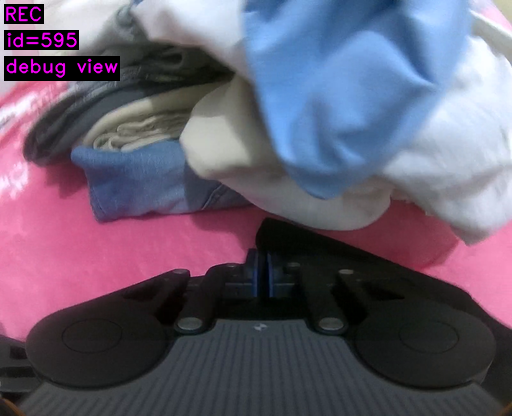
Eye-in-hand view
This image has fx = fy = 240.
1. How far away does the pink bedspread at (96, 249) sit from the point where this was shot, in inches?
5.5 inches.
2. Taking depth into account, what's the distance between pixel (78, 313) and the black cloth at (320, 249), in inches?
My estimate is 4.7 inches.
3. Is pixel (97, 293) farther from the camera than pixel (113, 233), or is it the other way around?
That's pixel (113, 233).
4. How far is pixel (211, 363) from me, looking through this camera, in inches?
1.6 inches.
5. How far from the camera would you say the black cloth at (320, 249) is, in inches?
I'd estimate 5.2 inches.
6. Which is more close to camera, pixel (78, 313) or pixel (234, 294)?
The nearer one is pixel (78, 313).
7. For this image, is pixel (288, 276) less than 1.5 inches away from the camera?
No.
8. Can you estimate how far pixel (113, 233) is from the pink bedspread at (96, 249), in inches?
Around 0.7 inches, point to point.
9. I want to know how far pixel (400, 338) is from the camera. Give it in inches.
Pixel (400, 338) sits about 1.7 inches away.
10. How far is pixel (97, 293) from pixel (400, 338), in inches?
My estimate is 6.4 inches.
